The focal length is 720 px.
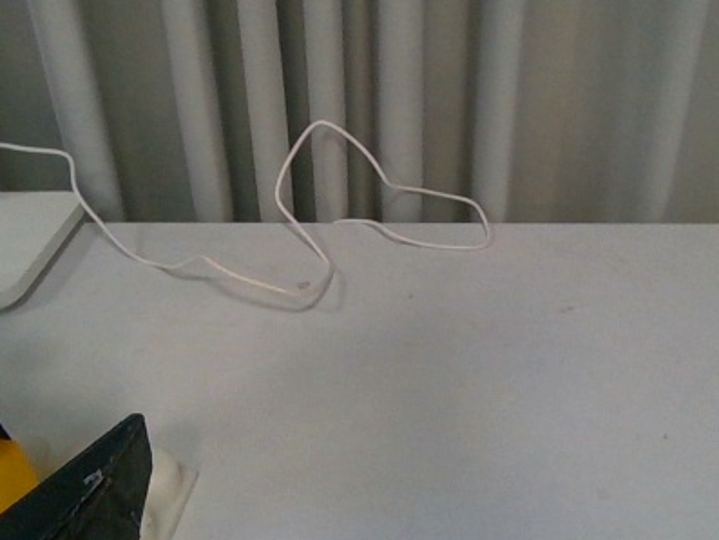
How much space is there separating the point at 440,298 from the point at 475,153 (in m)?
0.155

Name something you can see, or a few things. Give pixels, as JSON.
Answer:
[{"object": "thin white cable", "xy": [366, 221]}]

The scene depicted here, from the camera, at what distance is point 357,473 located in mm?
363

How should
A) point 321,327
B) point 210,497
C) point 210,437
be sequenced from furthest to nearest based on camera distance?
point 321,327
point 210,437
point 210,497

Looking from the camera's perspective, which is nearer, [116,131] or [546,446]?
[546,446]

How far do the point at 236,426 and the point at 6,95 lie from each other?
0.400m

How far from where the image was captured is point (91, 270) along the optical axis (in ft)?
1.769

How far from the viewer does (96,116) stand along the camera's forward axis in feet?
1.953

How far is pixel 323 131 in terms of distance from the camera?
567 mm

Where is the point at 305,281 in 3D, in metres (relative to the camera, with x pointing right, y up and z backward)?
(-0.039, -0.008, -0.519)

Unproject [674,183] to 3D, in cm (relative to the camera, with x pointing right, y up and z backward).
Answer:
(26.4, 7.2, -59.8)

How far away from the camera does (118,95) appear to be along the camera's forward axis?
0.610m

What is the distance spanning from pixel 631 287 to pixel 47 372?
388mm

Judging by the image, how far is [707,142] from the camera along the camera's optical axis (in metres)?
0.585

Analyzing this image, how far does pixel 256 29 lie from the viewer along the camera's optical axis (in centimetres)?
53.8

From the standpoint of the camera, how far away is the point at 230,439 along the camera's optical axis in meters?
0.386

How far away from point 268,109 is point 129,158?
15.1cm

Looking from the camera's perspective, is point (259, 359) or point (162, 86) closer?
point (259, 359)
